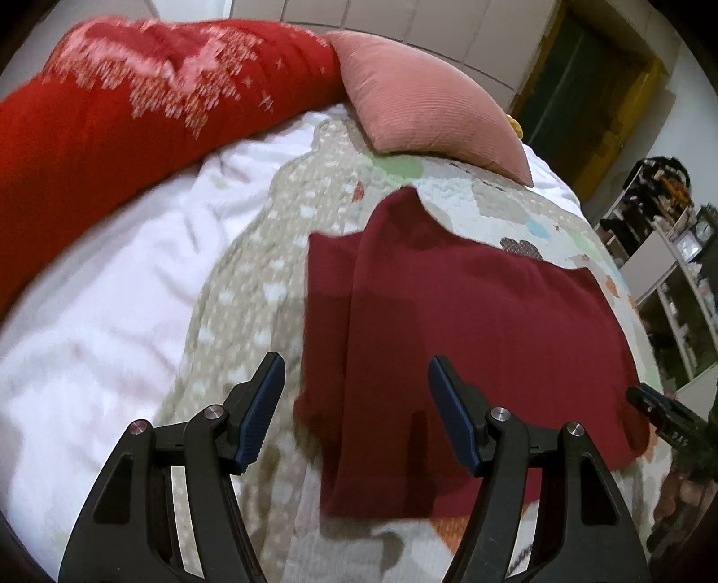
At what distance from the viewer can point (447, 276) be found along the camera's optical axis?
0.21 m

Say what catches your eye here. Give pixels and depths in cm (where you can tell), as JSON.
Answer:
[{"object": "patterned quilt", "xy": [251, 286], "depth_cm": 18.7}, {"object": "white sheet", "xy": [103, 304]}, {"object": "long red patterned pillow", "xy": [134, 112]}, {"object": "pink cushion", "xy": [426, 102], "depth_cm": 31.8}, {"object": "dark red small garment", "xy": [471, 341], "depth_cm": 18.4}]

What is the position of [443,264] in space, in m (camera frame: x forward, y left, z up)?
(0.220, -0.073, 0.024)

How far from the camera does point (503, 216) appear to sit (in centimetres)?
35.8

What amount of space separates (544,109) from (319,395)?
340.9 centimetres

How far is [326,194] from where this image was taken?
0.27 m

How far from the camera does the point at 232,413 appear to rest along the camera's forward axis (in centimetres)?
7.4

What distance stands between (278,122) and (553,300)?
1.470ft

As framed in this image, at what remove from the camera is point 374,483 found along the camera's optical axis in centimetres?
11.7

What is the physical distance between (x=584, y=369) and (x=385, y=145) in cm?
35.2

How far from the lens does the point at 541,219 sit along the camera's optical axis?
41.1 cm

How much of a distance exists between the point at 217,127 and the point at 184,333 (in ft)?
0.78

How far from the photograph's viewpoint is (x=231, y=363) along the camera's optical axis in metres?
0.15

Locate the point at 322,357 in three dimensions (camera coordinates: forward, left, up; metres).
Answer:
(0.153, 0.019, -0.036)

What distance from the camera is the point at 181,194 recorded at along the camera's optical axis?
23.0cm

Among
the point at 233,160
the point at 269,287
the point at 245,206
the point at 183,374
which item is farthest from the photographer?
the point at 233,160

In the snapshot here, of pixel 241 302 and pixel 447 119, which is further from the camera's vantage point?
pixel 447 119

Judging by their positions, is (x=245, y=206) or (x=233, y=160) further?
(x=233, y=160)
